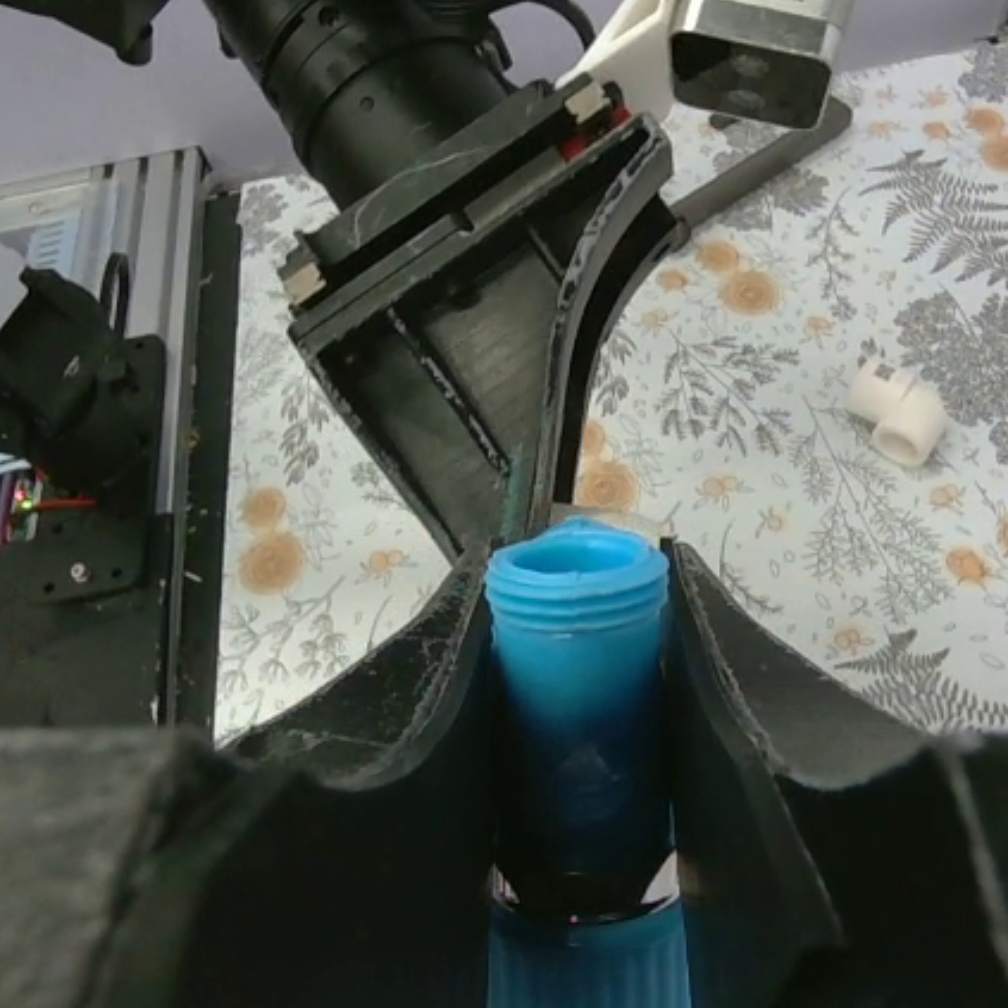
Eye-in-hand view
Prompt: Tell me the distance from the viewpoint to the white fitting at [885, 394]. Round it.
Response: 54 cm

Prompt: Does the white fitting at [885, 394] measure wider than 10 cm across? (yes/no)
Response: No

